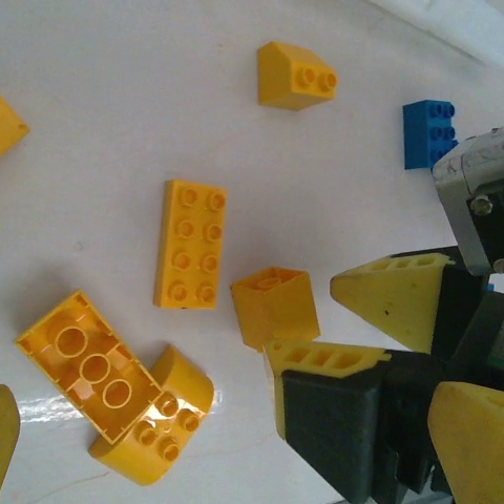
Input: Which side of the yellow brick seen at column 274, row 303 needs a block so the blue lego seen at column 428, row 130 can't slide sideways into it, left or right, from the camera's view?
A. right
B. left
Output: A
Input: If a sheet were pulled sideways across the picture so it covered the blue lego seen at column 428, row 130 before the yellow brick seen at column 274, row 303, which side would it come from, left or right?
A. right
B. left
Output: A
